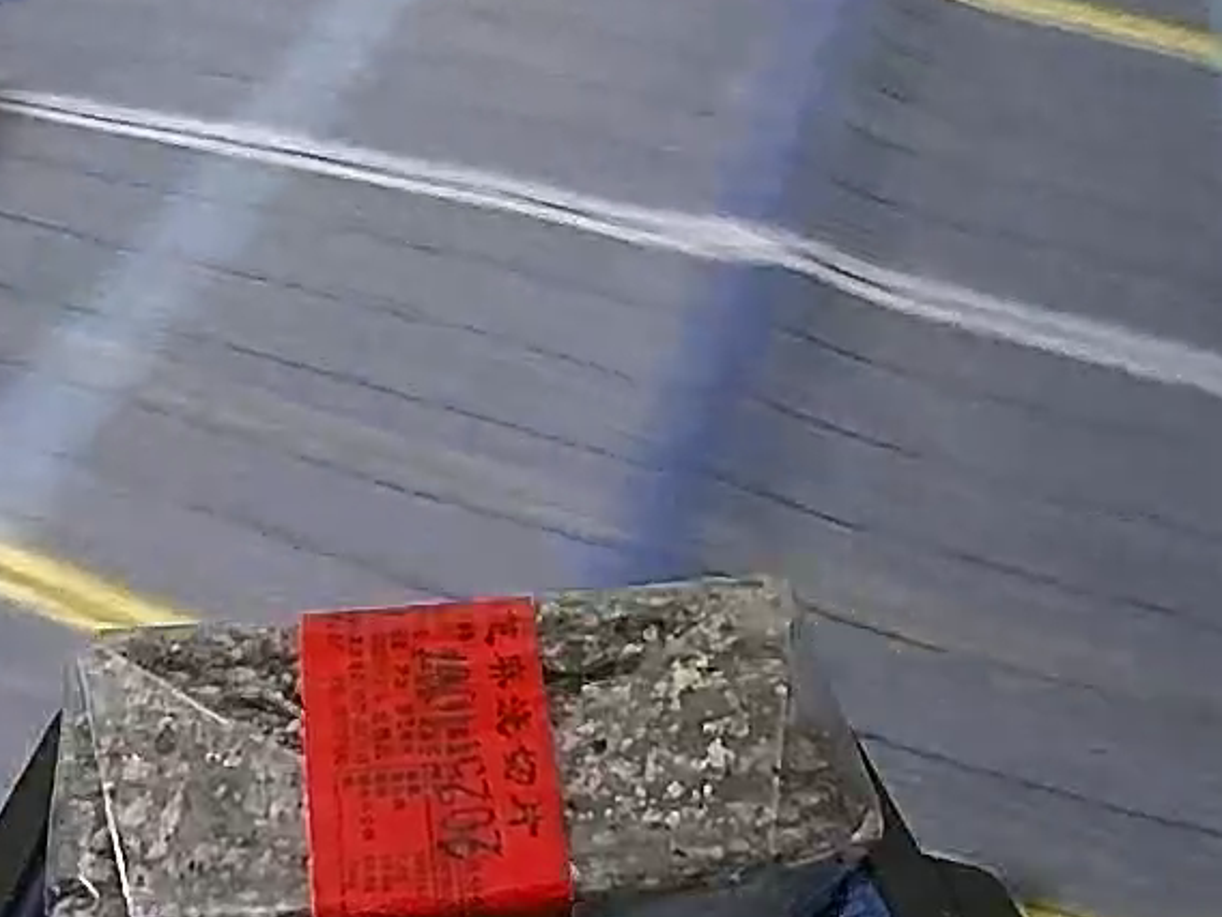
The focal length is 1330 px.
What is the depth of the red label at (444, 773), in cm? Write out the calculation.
Actual size ≈ 1.8 cm
Endpoints: (305, 786), (556, 764)
Apparent size = √((556 - 305)² + (786 - 764)²) = 252 px
Distance from the camera = focal length × actual size / apparent size = 1330 × 1.8 / 252 = 9.5 cm
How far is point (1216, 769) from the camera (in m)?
0.155
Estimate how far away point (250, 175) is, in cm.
26.3
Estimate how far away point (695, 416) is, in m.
0.208
